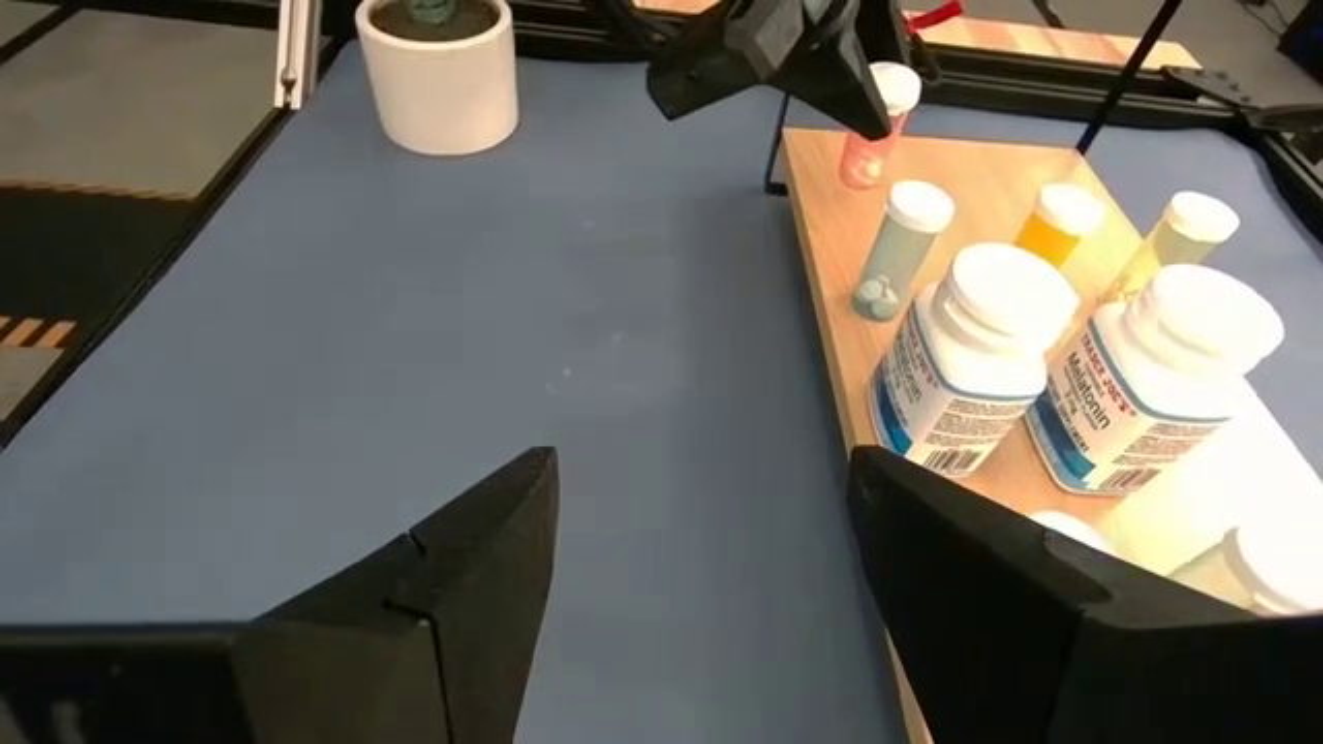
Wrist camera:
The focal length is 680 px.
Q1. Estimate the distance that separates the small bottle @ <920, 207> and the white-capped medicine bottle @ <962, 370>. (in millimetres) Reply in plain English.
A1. Best guess: 85 mm.

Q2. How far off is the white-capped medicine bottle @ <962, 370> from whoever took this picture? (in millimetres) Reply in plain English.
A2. It's roughly 220 mm from the lens.

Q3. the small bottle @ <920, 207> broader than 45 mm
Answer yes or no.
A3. no

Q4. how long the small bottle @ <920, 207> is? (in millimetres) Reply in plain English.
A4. It comes to about 63 mm.

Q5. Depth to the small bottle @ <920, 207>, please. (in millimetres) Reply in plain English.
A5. It's 273 mm away.

